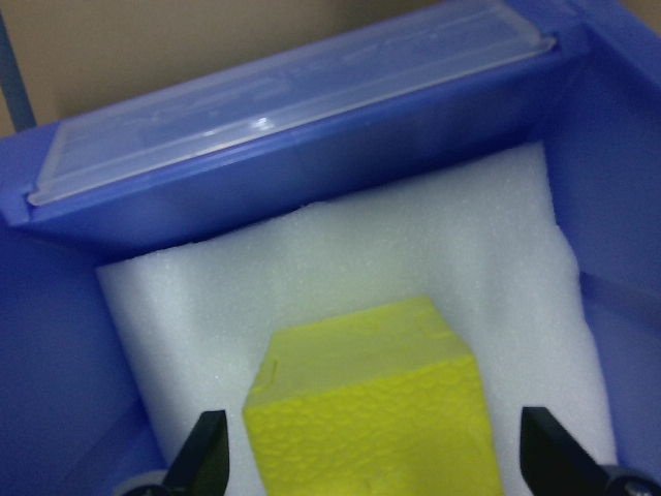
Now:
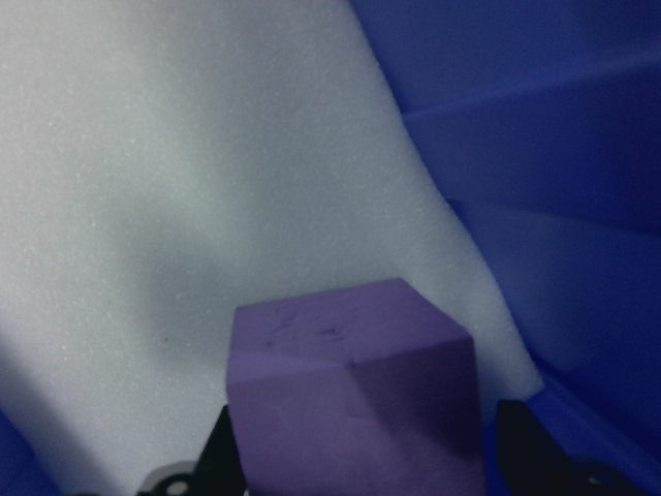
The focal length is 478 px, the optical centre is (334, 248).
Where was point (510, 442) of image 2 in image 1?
on the gripper
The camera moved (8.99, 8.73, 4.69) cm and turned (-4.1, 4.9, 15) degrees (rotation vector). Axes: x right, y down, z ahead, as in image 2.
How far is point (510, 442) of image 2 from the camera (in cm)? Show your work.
Same point in image 1: it moves with the camera, so can't triangulate
Estimated depth ≈ 12.5 cm
